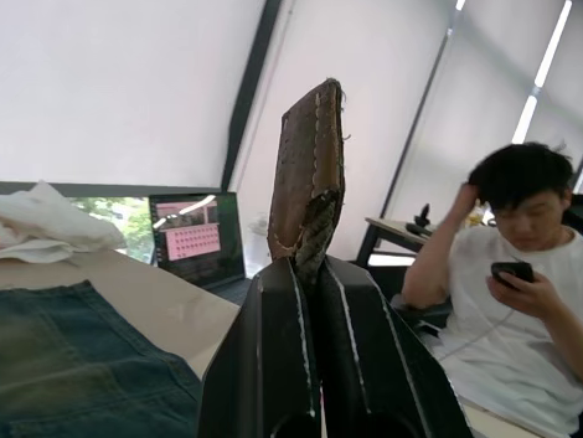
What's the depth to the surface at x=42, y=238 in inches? 24.6 inches
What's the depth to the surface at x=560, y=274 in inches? 38.9 inches
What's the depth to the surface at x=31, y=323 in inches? 17.4 inches
